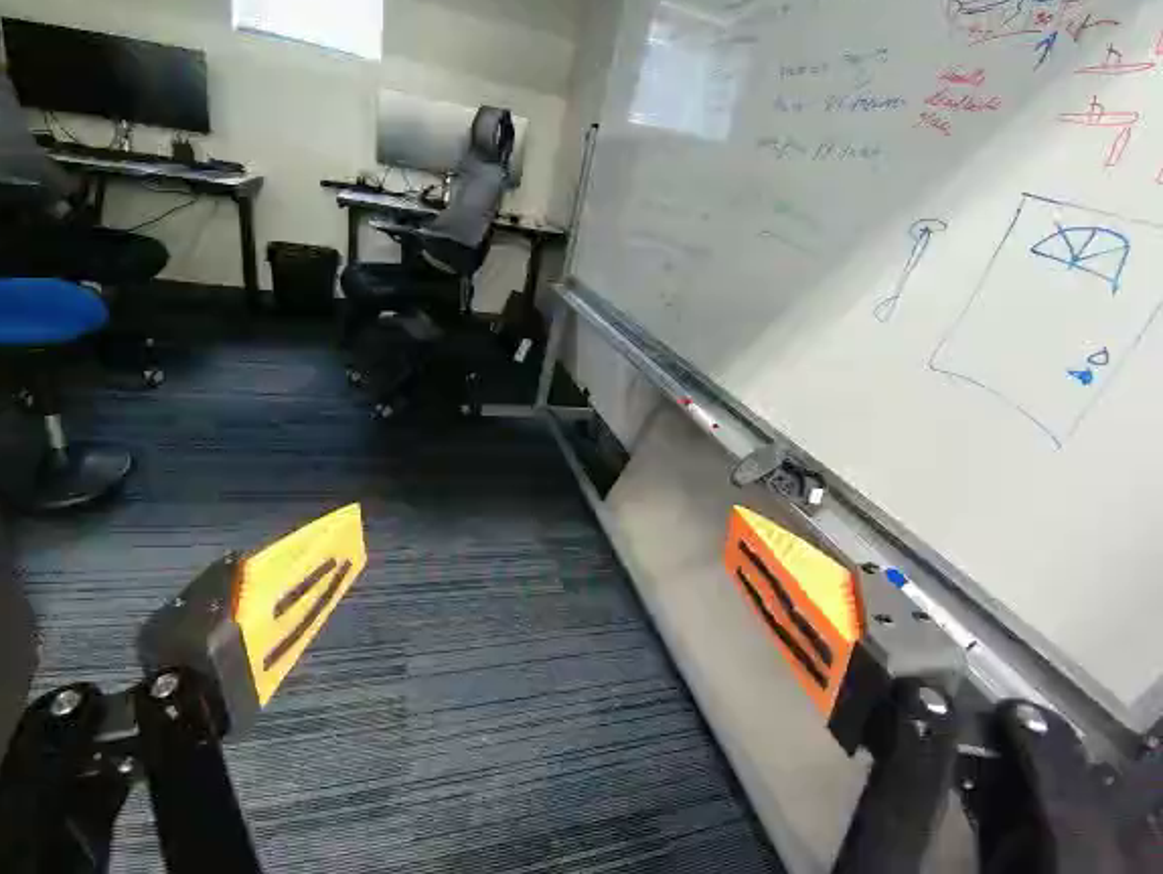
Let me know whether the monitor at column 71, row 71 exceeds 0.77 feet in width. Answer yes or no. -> yes
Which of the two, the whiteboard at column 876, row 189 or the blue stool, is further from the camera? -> The blue stool sits farther back.
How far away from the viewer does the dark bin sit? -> About 9.1 feet from the camera.
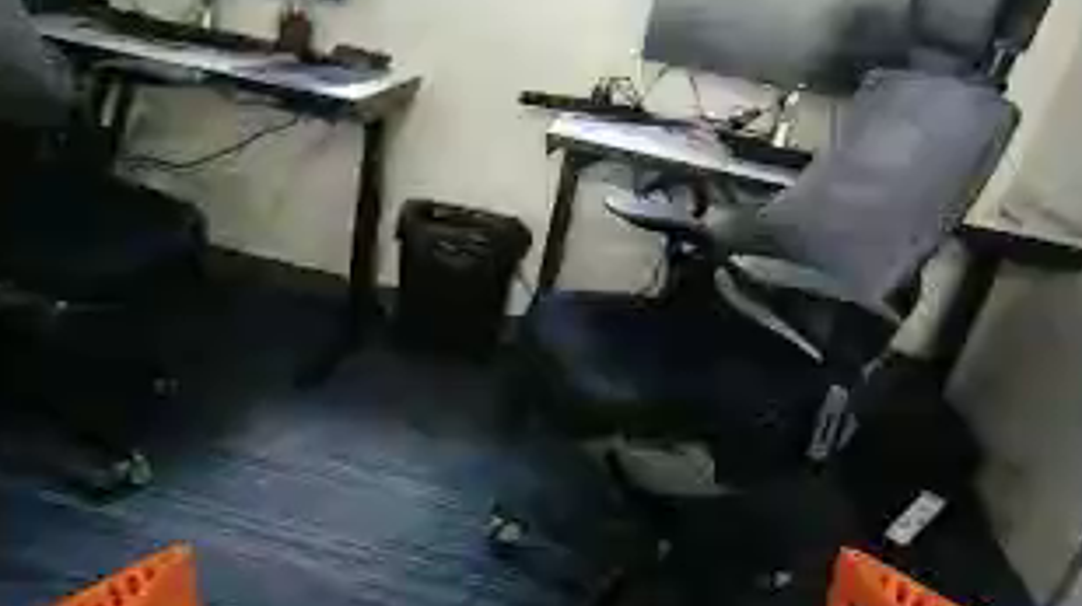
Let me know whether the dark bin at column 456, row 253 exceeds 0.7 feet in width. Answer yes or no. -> yes
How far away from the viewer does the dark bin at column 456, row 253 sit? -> About 7.7 feet from the camera.
